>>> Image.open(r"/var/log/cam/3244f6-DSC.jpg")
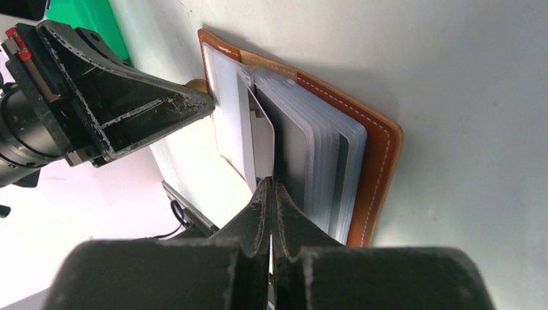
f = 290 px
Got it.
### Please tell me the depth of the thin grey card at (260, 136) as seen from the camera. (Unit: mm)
151 mm

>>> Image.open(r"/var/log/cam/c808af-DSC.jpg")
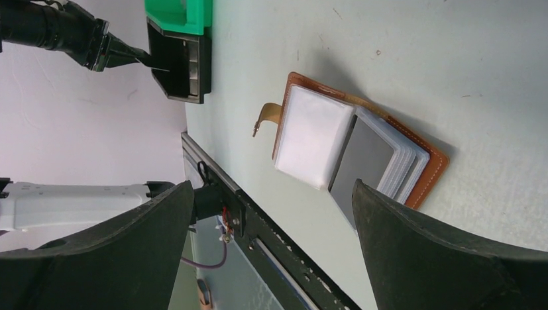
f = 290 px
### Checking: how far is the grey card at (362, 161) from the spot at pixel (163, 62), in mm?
492 mm

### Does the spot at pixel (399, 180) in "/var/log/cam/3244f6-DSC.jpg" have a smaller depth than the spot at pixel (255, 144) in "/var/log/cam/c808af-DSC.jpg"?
yes

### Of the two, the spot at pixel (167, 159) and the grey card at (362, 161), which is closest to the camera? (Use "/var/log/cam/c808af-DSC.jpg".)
the grey card at (362, 161)

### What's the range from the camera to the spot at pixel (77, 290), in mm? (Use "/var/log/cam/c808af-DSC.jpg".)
61 mm

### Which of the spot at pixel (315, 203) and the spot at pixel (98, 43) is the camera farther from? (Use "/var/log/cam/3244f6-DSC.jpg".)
the spot at pixel (98, 43)

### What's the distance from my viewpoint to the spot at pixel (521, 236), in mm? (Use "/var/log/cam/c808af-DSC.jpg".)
162 mm

